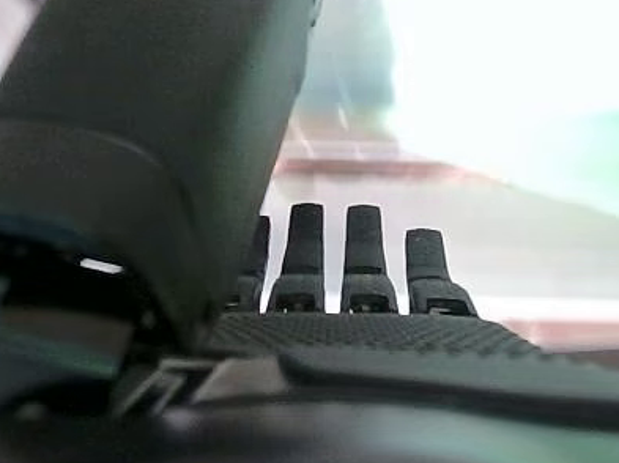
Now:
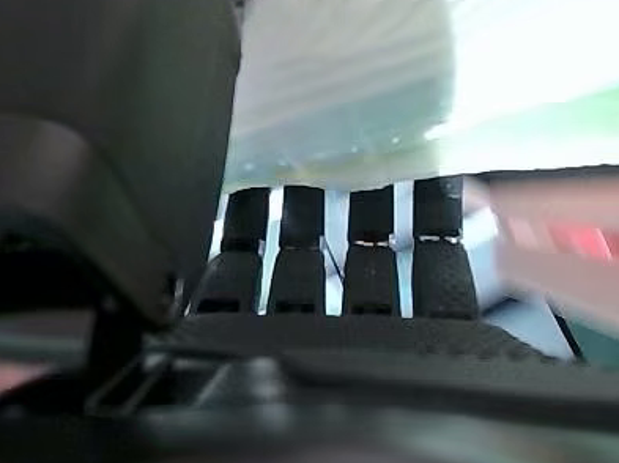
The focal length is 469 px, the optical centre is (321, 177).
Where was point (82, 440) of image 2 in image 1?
on the gripper
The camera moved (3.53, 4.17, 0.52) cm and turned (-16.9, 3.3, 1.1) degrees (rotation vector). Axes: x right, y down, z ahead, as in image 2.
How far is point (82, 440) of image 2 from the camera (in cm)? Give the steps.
Match in image 1: it moves with the camera, so can't triangulate
Estimated depth ≈ 4.6 cm
